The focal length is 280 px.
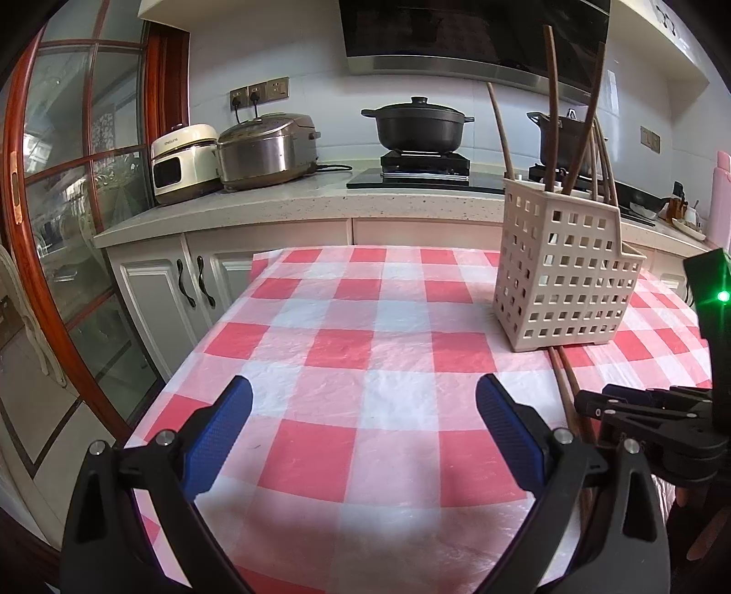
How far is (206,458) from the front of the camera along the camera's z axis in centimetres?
6.8

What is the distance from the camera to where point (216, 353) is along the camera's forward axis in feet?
0.840

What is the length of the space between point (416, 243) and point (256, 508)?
1.481 feet

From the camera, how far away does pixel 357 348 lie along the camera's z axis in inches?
10.23

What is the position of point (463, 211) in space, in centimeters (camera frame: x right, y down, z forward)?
(16.2, -14.5, 42.6)

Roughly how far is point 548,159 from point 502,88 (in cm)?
97.0

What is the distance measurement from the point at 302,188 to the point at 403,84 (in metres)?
0.638

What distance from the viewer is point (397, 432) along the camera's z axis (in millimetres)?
178

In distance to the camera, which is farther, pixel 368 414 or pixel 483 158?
pixel 483 158

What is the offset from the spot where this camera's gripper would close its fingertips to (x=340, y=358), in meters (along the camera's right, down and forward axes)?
(-0.022, 0.017, 0.118)

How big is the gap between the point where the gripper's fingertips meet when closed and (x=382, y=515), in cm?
8.8

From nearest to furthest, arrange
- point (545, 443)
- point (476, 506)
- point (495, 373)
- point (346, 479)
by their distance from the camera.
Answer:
point (545, 443) → point (476, 506) → point (346, 479) → point (495, 373)

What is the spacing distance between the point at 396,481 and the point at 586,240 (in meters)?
0.230

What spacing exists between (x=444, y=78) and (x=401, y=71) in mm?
159

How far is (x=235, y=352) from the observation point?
0.844ft

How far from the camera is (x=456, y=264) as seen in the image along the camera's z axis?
0.418m

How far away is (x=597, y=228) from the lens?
0.546ft

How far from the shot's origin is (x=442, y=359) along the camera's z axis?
0.239 meters

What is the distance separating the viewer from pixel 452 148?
60.5cm

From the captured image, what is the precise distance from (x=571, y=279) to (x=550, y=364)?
8.1 cm

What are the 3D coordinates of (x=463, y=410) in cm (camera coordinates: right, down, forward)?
(7.3, 8.1, 19.0)

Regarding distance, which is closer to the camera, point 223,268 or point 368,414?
point 368,414

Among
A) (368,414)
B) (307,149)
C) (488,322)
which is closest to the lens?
(368,414)

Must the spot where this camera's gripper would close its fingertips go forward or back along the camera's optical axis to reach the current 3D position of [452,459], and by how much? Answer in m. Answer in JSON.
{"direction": "forward", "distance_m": 0.025}

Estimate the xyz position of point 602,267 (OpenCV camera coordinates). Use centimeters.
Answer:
(21.1, -2.9, 18.4)

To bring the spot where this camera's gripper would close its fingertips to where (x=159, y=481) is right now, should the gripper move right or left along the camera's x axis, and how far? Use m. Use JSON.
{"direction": "left", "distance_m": 0.052}

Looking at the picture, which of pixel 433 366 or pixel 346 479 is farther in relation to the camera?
pixel 433 366
